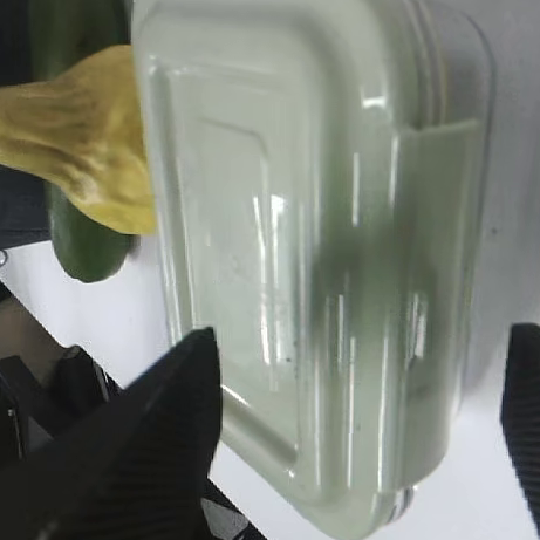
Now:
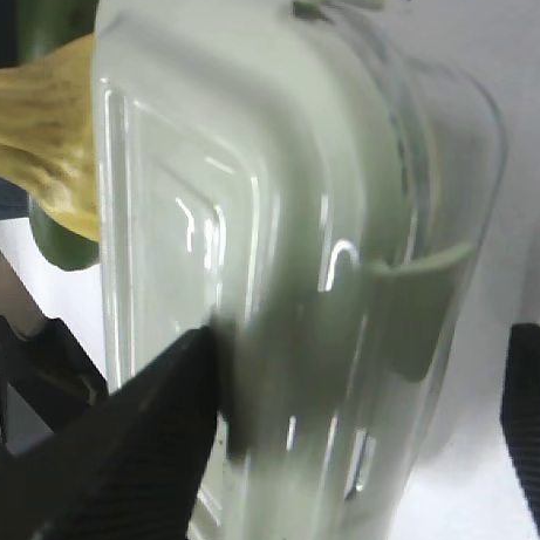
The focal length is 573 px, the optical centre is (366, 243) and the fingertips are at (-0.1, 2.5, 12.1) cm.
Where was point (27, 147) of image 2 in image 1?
[59, 145]
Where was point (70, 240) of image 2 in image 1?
[96, 240]
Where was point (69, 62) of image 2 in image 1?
[87, 74]
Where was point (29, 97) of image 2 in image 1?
[58, 103]
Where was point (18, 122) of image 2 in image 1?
[50, 124]
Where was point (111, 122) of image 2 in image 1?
[157, 99]
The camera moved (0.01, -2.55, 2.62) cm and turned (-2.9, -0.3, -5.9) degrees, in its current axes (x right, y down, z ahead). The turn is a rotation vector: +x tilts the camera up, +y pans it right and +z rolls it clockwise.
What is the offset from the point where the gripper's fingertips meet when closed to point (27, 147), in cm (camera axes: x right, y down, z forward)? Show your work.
In image 1: (59, 145)
Lens distortion: small
Without the rotation = (59, 145) rotated by (2.9, 0.3, 5.9) degrees = (73, 84)
Parallax in y = 84 − 147 = -63 px
Pixels from centre = 84 − 243 = -159 px
Depth = (focal length × move down − pixels from centre × move ahead) / parallax = (573 × (-2.55) − (-159) × 2.62) / (-63) = (-1461.15 − (-416.58)) / (-63) = -1044.57 / (-63) = 16.6 cm
Right of the camera ≈ -9.7 cm
Down from the camera ≈ -2.7 cm
Offset = (right, down, depth) − fingertips = (-9.7, -2.7, 16.6) − (-0.1, 2.5, 12.1) = (-9.6, -5.2, 4.5) cm
Between the fingers? no
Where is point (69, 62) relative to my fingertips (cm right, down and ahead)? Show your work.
In image 1: (87, 74)
Lens distortion: small
Without the rotation = (87, 74) rotated by (2.9, 0.3, 5.9) degrees = (106, 14)
Parallax in y = 14 − 62 = -48 px
Pixels from centre = 14 − 243 = -229 px
Depth = (focal length × move down − pixels from centre × move ahead) / parallax = (573 × (-2.55) − (-229) × 2.62) / (-48) = (-1461.15 − (-599.98)) / (-48) = -861.17 / (-48) = 17.9 cm
Right of the camera = (x − centre x) × depth / focal length = (69 − 366) × 17.9 / 573 = -9.3 cm
Down from the camera = (y − centre y) × depth / focal length = (62 − 243) × 17.9 / 573 = -5.7 cm
Offset = (right, down, depth) − fingertips = (-9.3, -5.7, 17.9) − (-0.1, 2.5, 12.1) = (-9.2, -8.2, 5.8) cm
Between the fingers? no
